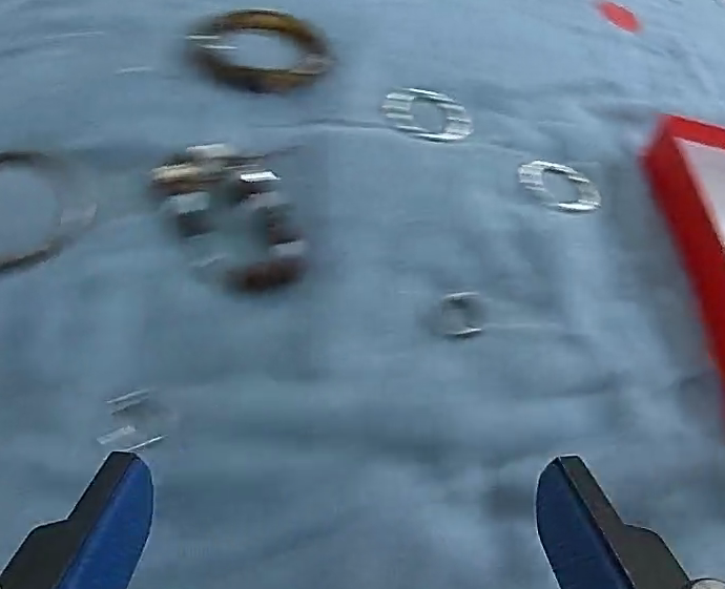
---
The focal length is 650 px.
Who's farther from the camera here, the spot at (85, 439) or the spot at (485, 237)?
The spot at (485, 237)
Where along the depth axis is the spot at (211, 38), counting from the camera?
33.9cm
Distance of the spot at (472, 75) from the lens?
38.0cm
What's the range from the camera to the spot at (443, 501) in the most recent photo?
22.3cm
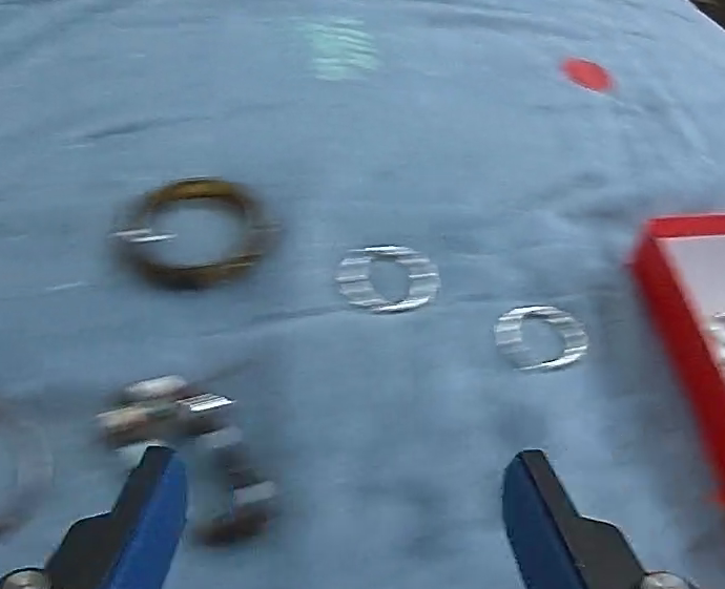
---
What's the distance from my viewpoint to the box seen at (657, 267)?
32.2cm
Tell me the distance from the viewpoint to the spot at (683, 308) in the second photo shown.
29.8cm
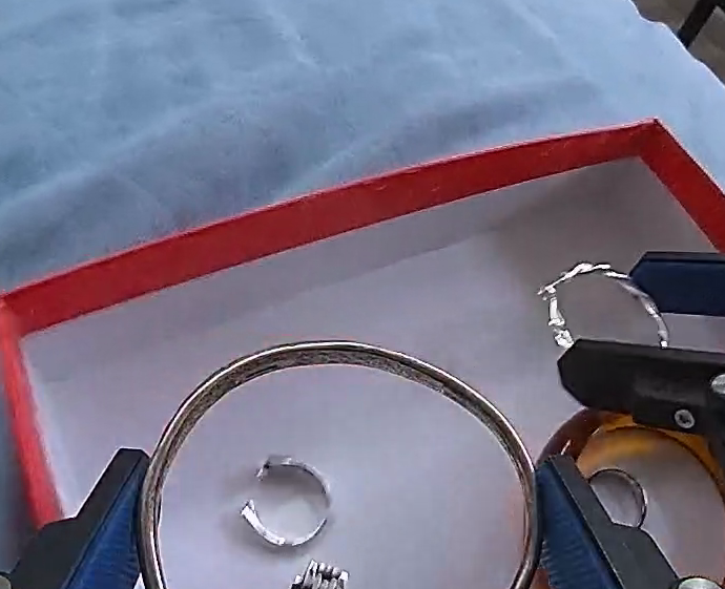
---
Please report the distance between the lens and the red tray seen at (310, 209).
15.3cm
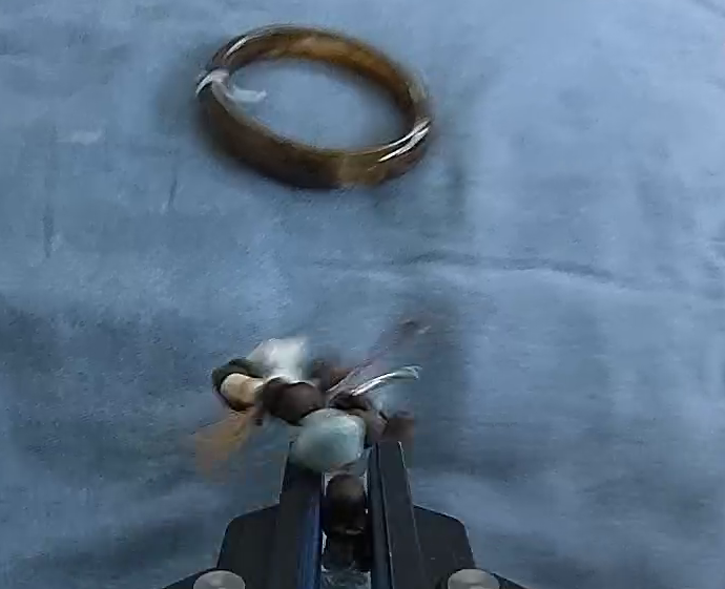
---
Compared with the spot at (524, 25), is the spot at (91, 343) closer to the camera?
Yes
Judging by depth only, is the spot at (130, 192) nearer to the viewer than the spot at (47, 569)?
No
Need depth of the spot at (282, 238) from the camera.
17.1cm
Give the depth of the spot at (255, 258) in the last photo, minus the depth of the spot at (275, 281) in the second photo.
-14.8cm
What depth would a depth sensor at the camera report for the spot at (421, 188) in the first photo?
30.6cm
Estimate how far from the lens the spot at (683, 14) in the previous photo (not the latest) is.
148.3cm
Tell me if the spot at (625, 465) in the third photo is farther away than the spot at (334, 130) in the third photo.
No
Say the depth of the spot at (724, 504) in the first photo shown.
24.4cm
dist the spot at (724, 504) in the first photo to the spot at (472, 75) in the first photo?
28.1cm
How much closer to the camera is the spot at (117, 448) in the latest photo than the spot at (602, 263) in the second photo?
21.6cm
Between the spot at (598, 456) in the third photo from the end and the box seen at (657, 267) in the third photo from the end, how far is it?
11.5cm
